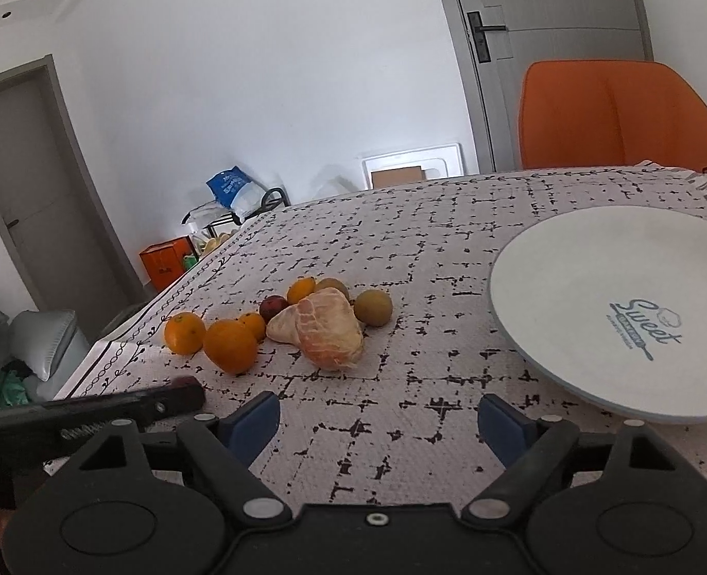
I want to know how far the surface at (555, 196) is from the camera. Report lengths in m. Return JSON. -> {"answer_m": 0.36}
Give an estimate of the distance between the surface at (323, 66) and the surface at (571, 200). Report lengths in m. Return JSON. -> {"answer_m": 1.59}
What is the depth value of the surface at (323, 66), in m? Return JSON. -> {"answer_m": 1.58}
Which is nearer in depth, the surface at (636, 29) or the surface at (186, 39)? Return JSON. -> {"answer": "surface at (636, 29)"}
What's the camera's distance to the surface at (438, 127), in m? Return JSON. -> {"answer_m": 1.59}
